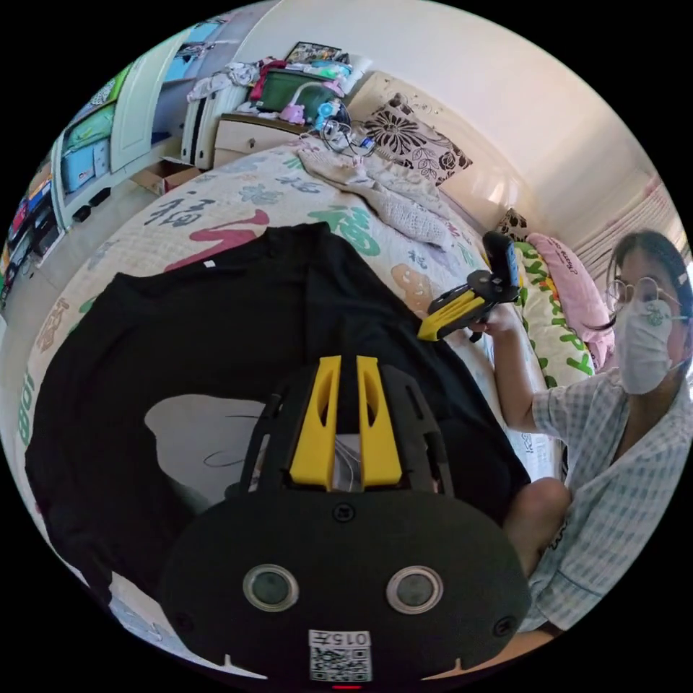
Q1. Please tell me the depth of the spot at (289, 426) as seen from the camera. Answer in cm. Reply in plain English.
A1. In camera coordinates, the spot at (289, 426) has a depth of 7.6 centimeters.

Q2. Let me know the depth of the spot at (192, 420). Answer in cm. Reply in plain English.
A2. The distance from the camera to the spot at (192, 420) is 13.0 centimeters.

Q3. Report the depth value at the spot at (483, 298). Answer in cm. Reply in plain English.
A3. The spot at (483, 298) has a depth from the camera of 23.9 centimeters.

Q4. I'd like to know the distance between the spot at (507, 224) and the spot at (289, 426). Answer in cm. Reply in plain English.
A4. The 3D distance between the spot at (507, 224) and the spot at (289, 426) comes to 181.4 centimeters.

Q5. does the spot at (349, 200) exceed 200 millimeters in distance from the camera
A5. yes

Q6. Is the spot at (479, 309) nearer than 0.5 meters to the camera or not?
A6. yes

